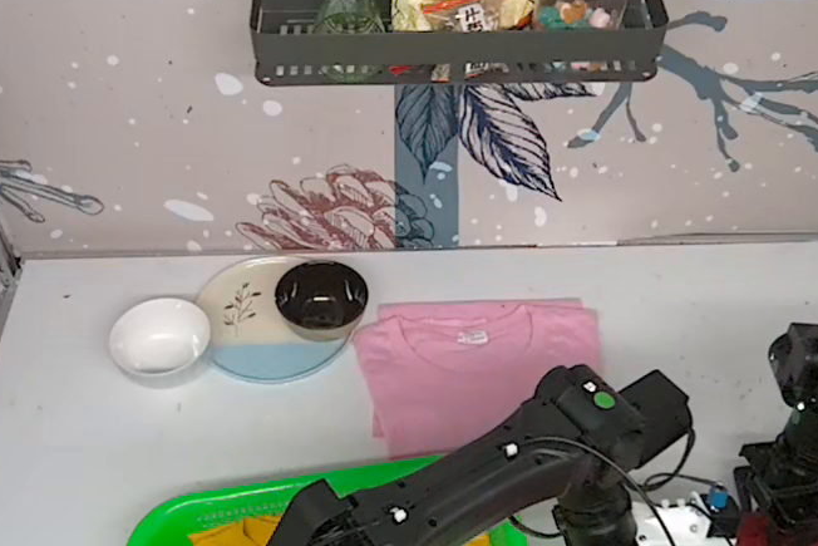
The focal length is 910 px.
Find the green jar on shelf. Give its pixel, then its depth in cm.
(350, 5), 92.0 cm
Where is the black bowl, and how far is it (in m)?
(321, 298), 1.146 m
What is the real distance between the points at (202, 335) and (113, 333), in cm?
10.3
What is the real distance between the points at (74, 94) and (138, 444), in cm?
42.7
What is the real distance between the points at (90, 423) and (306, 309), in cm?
29.1
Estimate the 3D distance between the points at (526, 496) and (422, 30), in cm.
47.1
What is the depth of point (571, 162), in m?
1.21
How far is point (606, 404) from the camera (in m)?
0.67
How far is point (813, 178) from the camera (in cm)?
123.7
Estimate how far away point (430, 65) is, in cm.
89.0
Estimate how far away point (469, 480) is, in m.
0.61
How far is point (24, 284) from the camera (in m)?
1.24
